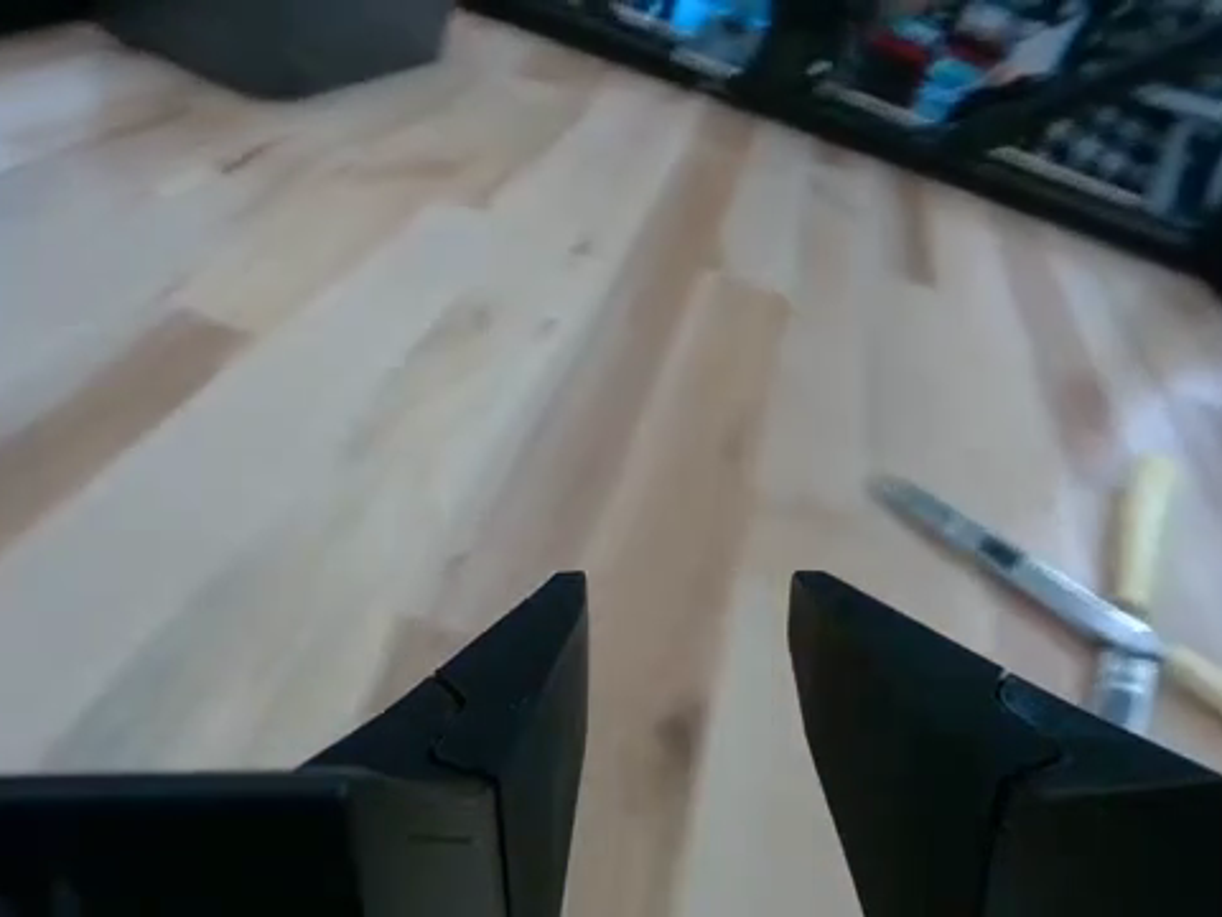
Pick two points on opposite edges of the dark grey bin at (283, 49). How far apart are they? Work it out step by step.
Real size: about 17.2 cm
Edge pixels: (143, 49), (439, 49)
Apparent size = 439 - 143 = 296 px
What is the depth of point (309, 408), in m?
0.260
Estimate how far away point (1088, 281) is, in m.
0.556
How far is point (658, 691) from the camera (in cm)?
21.6
